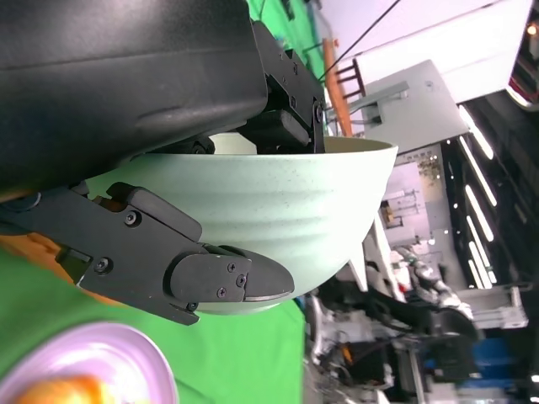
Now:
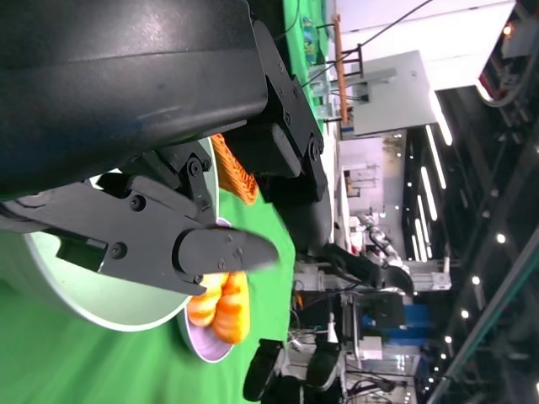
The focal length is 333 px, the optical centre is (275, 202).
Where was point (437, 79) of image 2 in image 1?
[461, 88]
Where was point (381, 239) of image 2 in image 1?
[429, 275]
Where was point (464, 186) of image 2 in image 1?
[518, 200]
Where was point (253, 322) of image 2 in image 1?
out of view
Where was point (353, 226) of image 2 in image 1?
[395, 262]
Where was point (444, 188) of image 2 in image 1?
[495, 204]
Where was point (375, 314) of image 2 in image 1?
[439, 361]
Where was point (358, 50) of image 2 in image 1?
[354, 65]
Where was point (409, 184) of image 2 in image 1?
[455, 206]
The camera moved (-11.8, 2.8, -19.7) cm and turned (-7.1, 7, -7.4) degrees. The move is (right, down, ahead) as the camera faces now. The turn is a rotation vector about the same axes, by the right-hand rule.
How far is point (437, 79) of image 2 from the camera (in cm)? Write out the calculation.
Same point in image 1: (461, 88)
Lens distortion: small
With the camera's turn undone = (461, 88) rotated by (7.1, -7, 7.4) degrees = (433, 71)
Shift in y = 71 - 79 = -8 px, too small to triangulate
Depth ≈ 227.9 cm
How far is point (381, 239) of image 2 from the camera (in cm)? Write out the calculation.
Same point in image 1: (429, 275)
Lens distortion: small
With the camera's turn undone = (429, 275) rotated by (7.1, -7, 7.4) degrees = (372, 246)
Shift in x = 372 - 381 = -9 px, too small to triangulate
Depth ≈ 256.3 cm
